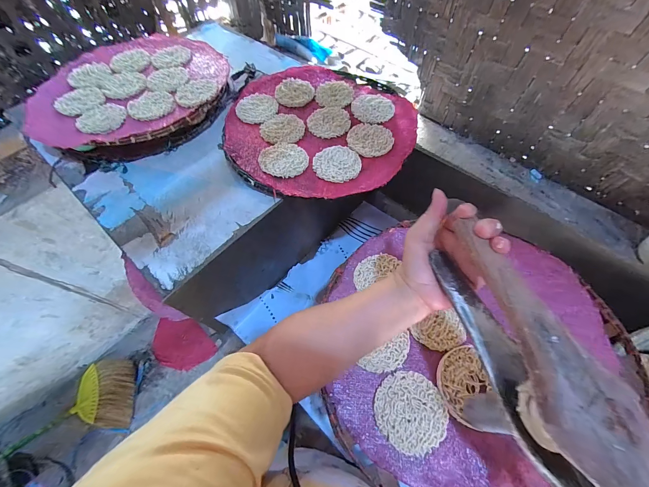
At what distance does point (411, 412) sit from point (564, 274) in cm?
29.2

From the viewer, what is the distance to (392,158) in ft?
1.521

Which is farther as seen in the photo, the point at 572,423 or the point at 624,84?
the point at 624,84

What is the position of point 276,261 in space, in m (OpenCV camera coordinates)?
(-0.102, 0.038, 0.576)

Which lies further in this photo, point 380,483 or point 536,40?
point 536,40

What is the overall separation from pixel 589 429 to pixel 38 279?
1256mm

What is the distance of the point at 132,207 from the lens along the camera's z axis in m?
0.428

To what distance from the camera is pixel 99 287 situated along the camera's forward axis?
41.39 inches

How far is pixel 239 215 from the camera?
0.422 m

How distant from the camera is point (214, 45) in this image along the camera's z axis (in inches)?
26.32

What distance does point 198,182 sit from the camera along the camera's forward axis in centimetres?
45.2

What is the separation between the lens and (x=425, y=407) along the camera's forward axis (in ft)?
1.026

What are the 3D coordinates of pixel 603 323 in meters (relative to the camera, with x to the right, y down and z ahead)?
(0.363, 0.104, 0.355)

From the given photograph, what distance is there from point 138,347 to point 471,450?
1585 millimetres

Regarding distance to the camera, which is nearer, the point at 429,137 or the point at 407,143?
the point at 407,143

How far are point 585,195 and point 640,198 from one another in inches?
3.24

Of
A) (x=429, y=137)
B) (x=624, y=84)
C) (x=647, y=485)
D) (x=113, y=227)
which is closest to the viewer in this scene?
(x=647, y=485)

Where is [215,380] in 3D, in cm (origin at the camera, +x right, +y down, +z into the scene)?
(-9.7, 12.2, 24.3)

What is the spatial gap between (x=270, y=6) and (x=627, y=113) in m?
0.979

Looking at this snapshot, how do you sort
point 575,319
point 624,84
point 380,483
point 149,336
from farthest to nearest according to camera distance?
point 149,336, point 624,84, point 575,319, point 380,483

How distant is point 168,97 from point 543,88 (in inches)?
28.09

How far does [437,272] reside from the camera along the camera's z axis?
0.912ft

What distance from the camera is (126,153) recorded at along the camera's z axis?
46.0 cm
